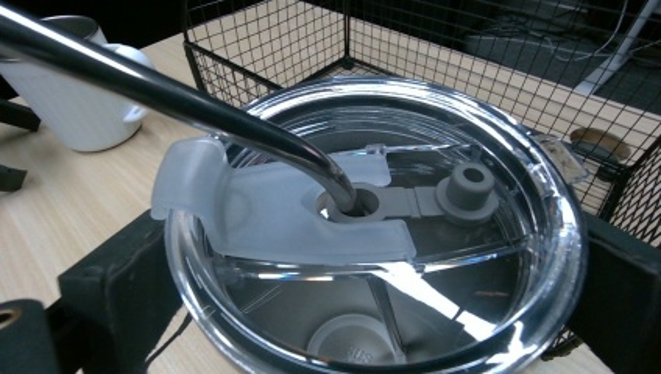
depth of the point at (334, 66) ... 17 inches.
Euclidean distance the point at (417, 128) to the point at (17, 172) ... 14 inches.
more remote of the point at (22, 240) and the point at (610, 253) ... The point at (22, 240).
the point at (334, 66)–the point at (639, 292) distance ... 16 inches.
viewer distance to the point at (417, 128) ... 4 inches.
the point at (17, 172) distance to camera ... 12 inches.
